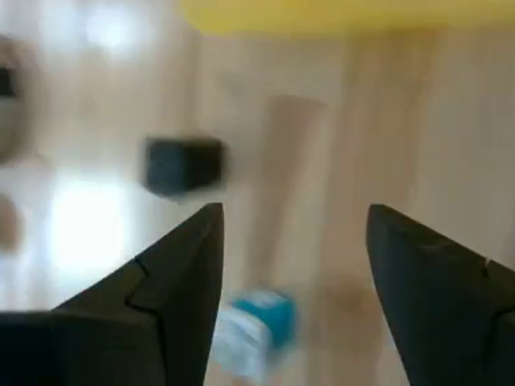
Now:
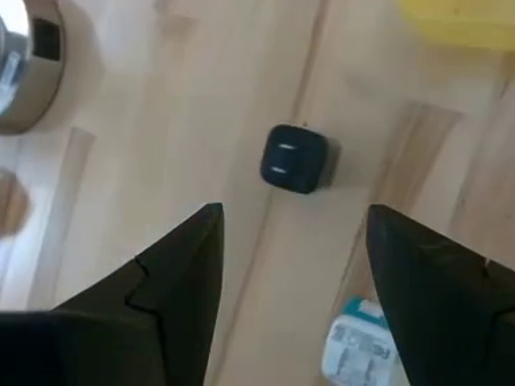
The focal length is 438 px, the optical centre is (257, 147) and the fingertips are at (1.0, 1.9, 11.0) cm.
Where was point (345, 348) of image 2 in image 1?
[225, 338]
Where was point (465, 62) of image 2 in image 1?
[317, 51]
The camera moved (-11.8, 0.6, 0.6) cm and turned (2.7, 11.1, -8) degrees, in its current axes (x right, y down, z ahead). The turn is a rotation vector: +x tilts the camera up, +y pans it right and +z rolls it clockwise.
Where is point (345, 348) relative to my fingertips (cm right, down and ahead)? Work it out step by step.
In image 1: (225, 338)
Lens distortion: small
Corrected for the turn = (225, 338) rotated by (-2.7, -11.1, 8) degrees = (106, 359)
Parallax in x = 106 - 345 = -239 px
Pixels from centre = 106 - 257 = -151 px
Depth = (focal length * move right - pixels from centre * move ahead) / parallax = (438 * (-11.8) - (-151) * 0.6) / (-239) = (-5168.4 - (-90.6)) / (-239) = -5077.8 / (-239) = 21.2 cm
Right of the camera = (x - centre x) * depth / focal length = (345 - 257) * 21.2 / 438 = 4.3 cm
Down from the camera = (y - centre y) * depth / focal length = (348 - 147) * 21.2 / 438 = 9.7 cm
Offset = (right, down, depth) - fingertips = (4.3, 9.7, 21.2) - (1.0, 1.9, 11.0) = (3.3, 7.8, 10.2) cm
Between the fingers? no
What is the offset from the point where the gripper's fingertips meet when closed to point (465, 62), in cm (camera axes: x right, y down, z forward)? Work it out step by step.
In image 1: (317, 51)
Lens distortion: small
Corrected for the turn = (317, 51) rotated by (-2.7, -11.1, 8) degrees = (243, 77)
Parallax in x = 243 - 465 = -222 px
Pixels from centre = 243 - 257 = -14 px
Depth = (focal length * move right - pixels from centre * move ahead) / parallax = (438 * (-11.8) - (-14) * 0.6) / (-222) = (-5168.4 - (-8.4)) / (-222) = -5160 / (-222) = 23.2 cm
Right of the camera = (x - centre x) * depth / focal length = (465 - 257) * 23.2 / 438 = 11.0 cm
Down from the camera = (y - centre y) * depth / focal length = (62 - 147) * 23.2 / 438 = -4.5 cm
Offset = (right, down, depth) - fingertips = (11.0, -4.5, 23.2) - (1.0, 1.9, 11.0) = (10.0, -6.4, 12.2) cm
Between the fingers? no
